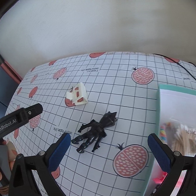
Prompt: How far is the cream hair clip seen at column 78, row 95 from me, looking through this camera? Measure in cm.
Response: 22.2

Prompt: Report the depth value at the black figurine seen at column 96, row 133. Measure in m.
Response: 0.162

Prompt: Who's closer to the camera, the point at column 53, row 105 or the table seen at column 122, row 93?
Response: table seen at column 122, row 93

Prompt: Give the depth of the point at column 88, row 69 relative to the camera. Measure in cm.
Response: 31.1

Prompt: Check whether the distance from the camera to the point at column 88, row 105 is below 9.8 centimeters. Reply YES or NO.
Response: NO

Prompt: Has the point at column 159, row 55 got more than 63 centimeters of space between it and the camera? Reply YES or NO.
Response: NO

